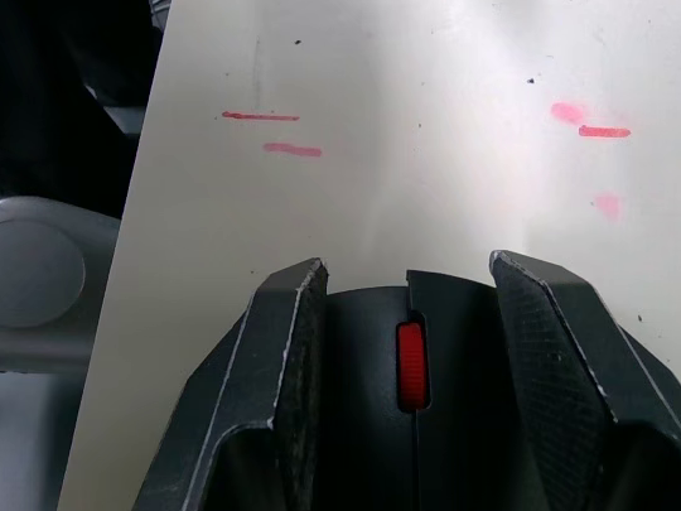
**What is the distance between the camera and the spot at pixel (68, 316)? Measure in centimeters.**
27.7

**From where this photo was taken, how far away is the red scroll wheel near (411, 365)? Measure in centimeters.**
8.6

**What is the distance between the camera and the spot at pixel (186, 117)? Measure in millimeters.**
135

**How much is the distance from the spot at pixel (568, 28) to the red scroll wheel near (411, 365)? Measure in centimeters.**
11.3

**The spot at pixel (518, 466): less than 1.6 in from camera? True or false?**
false

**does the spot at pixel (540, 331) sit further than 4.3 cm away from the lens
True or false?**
true

